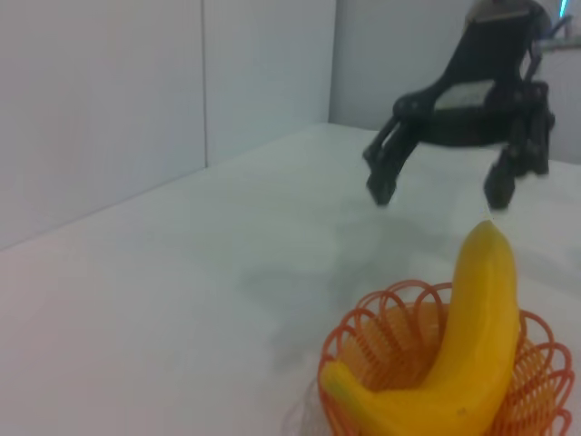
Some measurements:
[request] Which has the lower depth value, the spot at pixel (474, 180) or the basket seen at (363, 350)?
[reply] The basket seen at (363, 350)
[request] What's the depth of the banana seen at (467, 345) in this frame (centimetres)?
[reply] 30.0 centimetres
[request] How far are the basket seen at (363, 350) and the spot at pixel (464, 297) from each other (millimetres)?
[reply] 68 millimetres
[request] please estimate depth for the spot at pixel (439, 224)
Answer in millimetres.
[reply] 583 millimetres
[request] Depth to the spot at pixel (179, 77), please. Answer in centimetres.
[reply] 62.9 centimetres
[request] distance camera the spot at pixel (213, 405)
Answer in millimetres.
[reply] 327 millimetres
